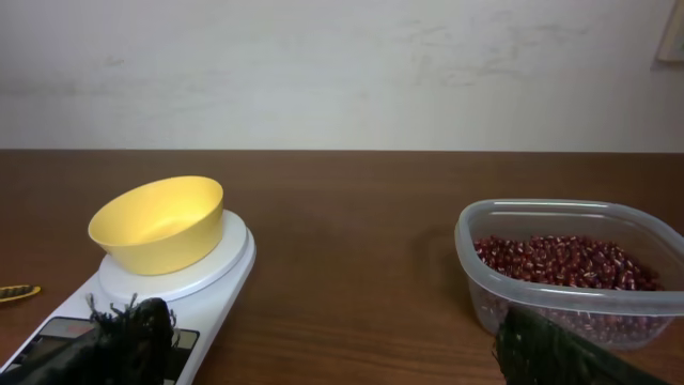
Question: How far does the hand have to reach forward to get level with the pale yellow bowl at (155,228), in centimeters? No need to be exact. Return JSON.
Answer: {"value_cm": 25}

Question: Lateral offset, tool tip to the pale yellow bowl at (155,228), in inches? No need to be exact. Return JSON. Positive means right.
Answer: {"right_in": -8}

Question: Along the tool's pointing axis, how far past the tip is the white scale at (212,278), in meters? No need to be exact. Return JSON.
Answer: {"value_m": 0.18}

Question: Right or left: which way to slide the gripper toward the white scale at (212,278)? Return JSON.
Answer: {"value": "left"}

